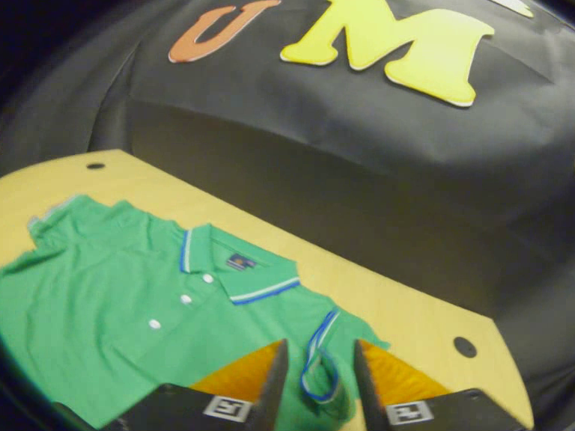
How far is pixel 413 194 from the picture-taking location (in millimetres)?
329

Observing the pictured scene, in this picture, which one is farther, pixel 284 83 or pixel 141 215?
pixel 284 83

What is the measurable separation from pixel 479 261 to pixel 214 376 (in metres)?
0.438

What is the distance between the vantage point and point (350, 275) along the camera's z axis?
0.371 m

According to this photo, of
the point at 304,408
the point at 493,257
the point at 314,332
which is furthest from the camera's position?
the point at 493,257

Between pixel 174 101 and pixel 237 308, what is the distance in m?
0.520

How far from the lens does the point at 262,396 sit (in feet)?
0.238

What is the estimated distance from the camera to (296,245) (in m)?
0.421

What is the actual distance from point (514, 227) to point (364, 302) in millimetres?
296

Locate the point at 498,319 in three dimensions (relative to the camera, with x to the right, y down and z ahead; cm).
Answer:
(44.2, 24.4, 31.3)

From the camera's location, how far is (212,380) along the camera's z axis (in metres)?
0.084

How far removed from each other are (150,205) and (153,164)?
0.227m

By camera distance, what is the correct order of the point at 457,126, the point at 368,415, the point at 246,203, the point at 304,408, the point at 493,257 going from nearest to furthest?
the point at 368,415 < the point at 304,408 < the point at 457,126 < the point at 493,257 < the point at 246,203

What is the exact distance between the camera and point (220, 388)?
3.06 inches

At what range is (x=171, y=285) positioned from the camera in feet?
0.751

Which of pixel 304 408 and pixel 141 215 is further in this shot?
pixel 141 215

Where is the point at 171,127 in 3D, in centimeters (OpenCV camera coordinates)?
(-27.7, -23.4, 47.4)

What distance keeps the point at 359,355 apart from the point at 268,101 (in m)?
0.429

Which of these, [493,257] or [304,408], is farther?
[493,257]

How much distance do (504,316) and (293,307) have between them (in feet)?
1.525

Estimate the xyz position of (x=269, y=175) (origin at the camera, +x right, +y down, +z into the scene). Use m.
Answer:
(-0.033, -0.081, 0.422)

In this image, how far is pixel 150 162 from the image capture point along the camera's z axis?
54.2 centimetres

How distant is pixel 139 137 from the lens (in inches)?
20.86
